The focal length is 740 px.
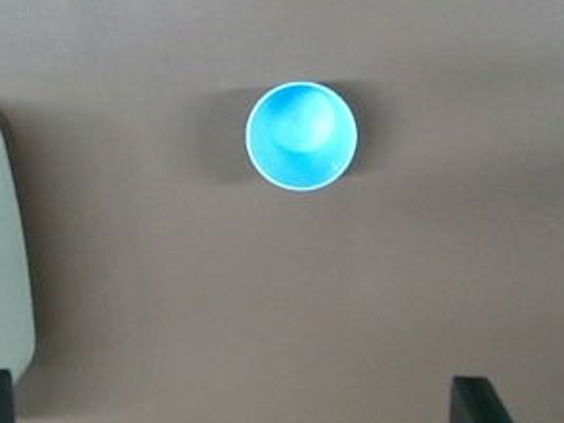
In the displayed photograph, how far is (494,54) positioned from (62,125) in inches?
13.90

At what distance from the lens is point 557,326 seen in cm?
63.8

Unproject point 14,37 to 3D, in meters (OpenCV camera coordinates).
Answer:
(-0.215, -0.140, 0.583)

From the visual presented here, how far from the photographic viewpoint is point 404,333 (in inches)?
25.33

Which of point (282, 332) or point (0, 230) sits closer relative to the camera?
point (0, 230)

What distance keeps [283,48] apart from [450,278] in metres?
0.236

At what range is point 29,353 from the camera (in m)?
0.625

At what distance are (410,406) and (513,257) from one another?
0.519 ft

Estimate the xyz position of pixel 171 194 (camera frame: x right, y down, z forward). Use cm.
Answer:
(-9.2, -1.5, 61.6)

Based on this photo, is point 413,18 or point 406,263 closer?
point 413,18

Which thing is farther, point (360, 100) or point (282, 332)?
point (282, 332)

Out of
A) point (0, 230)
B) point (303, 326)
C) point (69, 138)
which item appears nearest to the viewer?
point (0, 230)

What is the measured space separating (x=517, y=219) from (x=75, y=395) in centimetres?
40.8

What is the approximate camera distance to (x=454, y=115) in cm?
59.2

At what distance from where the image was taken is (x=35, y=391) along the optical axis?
2.183 ft

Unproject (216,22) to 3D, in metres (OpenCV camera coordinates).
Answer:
(-0.052, -0.150, 0.577)

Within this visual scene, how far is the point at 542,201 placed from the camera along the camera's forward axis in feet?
2.000

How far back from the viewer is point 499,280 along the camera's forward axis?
0.628 m

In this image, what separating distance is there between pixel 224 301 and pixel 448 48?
0.916 feet

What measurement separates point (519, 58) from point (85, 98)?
350mm

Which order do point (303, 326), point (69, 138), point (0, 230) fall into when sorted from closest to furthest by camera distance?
point (0, 230)
point (69, 138)
point (303, 326)

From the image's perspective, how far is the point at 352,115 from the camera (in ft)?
1.837

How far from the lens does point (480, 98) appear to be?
0.588 m
